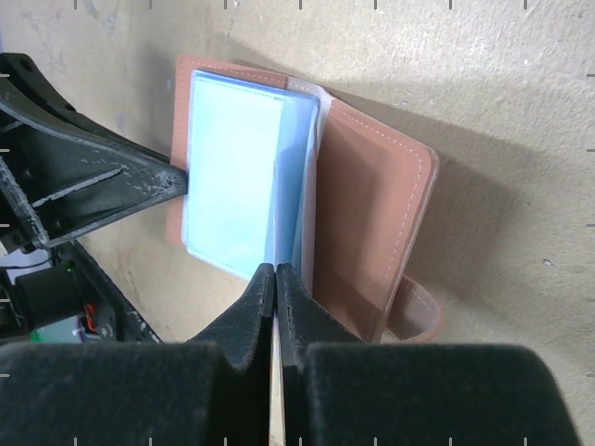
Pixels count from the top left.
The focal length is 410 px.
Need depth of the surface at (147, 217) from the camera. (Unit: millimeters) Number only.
318

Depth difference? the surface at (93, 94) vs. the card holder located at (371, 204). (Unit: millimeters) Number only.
186

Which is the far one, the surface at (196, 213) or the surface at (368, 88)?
surface at (196, 213)

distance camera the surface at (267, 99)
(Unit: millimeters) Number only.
168

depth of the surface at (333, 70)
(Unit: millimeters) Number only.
165

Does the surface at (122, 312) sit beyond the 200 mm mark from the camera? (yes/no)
Yes.

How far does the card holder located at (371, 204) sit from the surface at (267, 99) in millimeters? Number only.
63

